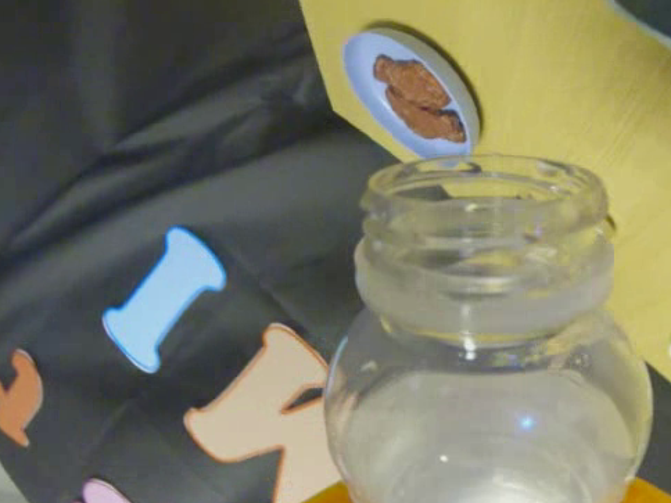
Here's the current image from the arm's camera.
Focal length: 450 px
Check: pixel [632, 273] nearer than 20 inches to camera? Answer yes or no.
Yes.
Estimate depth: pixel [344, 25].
By my estimate, pixel [344, 25] is 18.6 inches from the camera.
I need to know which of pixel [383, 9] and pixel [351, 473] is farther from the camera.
As for pixel [383, 9] and pixel [351, 473], the farther away is pixel [383, 9].
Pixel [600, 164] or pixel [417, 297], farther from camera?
Comparing pixel [417, 297] and pixel [600, 164], the more distant object is pixel [600, 164].
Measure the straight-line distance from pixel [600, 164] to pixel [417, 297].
Straight-line distance, pixel [600, 164] to pixel [417, 297]: 13.3 inches.
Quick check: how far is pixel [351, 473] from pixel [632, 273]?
The estimated distance from pixel [632, 273] to pixel [351, 473] is 17.5 inches.
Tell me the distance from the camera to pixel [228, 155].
From where the picture was taken, pixel [228, 155] is about 35.1 inches away.
